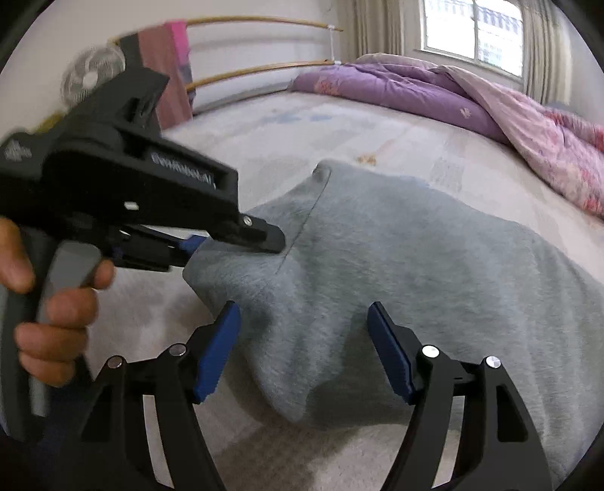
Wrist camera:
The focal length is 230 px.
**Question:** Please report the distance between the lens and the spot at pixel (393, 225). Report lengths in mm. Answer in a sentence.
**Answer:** That's 154 mm.

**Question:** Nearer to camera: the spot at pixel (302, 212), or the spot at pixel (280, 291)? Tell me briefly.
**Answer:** The spot at pixel (280, 291), I think.

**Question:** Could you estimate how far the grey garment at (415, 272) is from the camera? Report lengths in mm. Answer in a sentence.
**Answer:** That's 128 mm.

